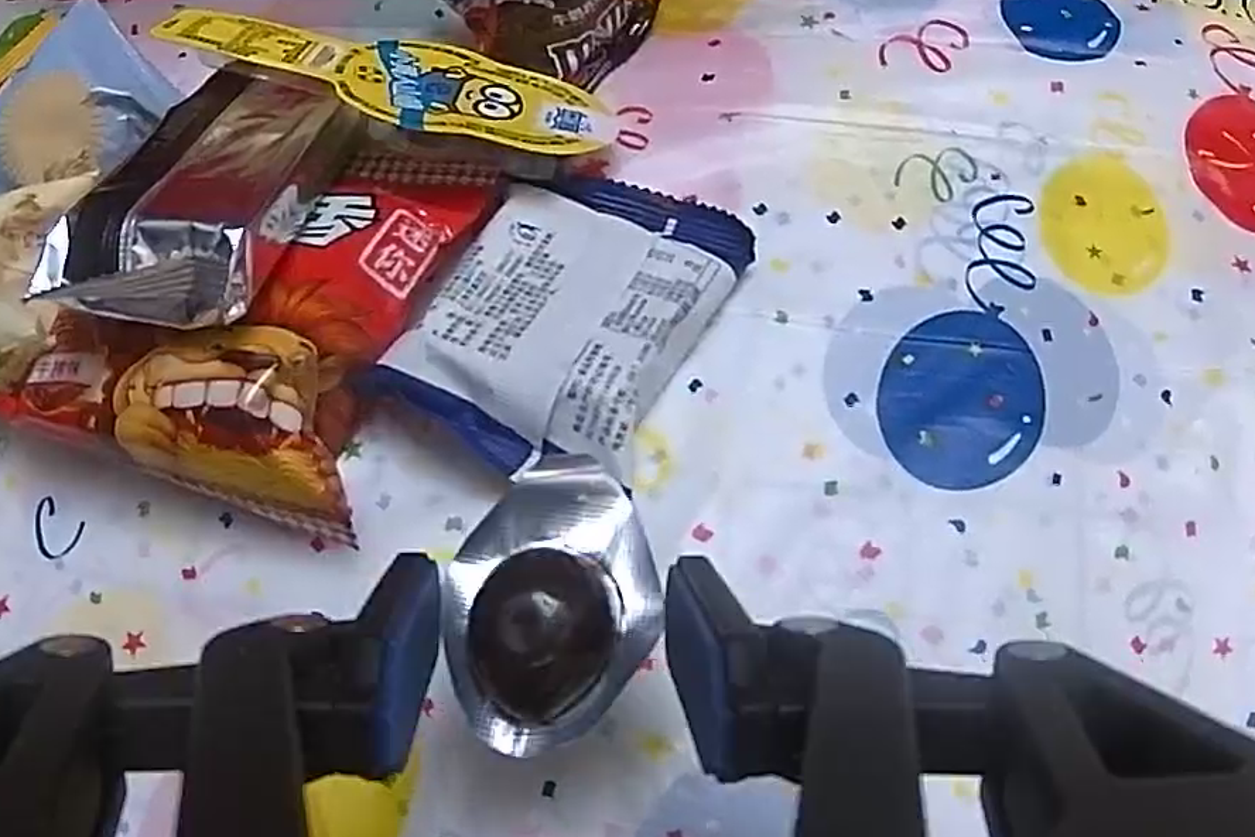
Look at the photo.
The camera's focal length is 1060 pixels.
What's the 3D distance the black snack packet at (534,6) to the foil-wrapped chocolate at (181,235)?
11.6cm
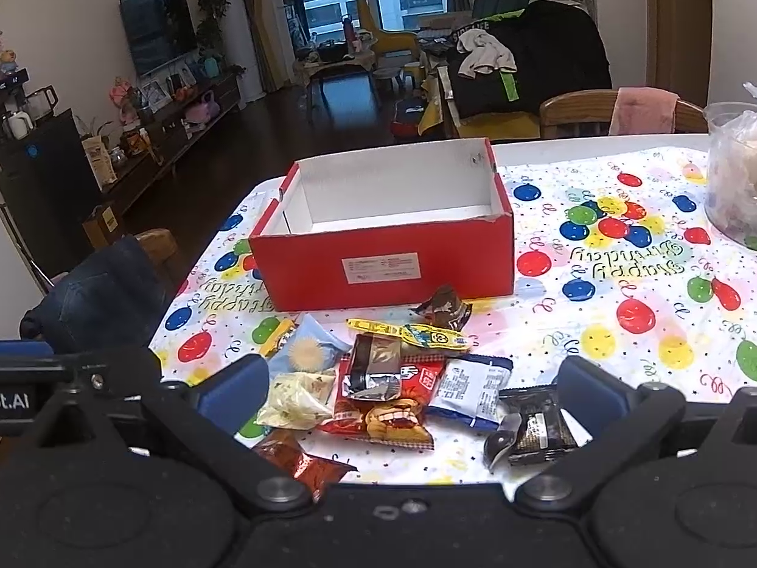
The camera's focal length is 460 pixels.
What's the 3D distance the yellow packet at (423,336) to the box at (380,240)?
10.6cm
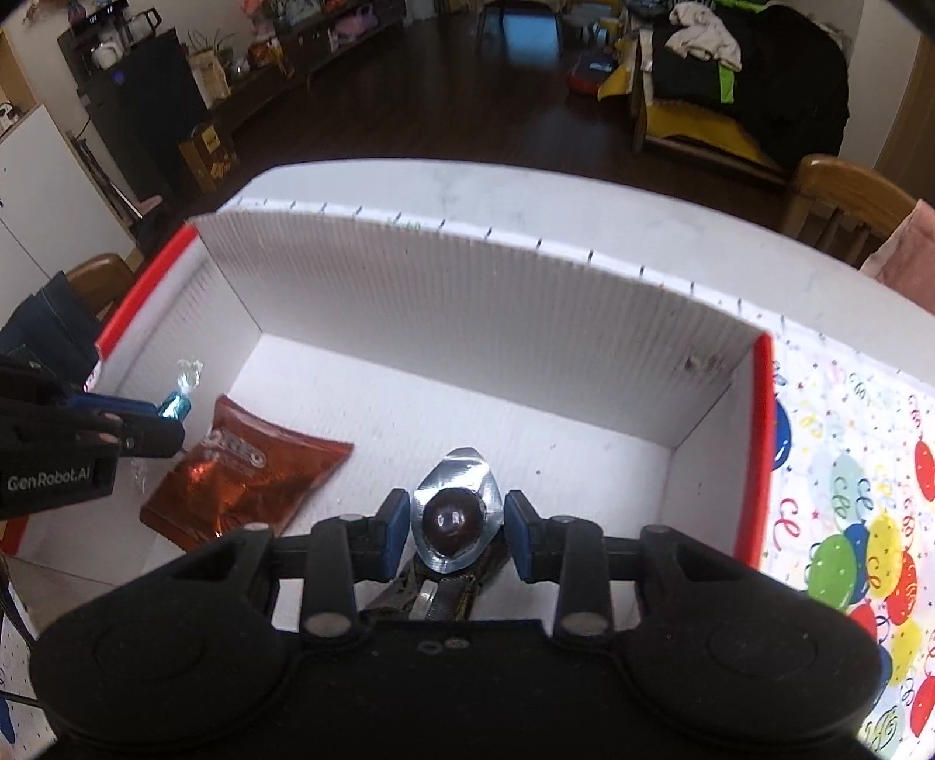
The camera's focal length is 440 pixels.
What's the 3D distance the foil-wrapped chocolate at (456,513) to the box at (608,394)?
10.1cm
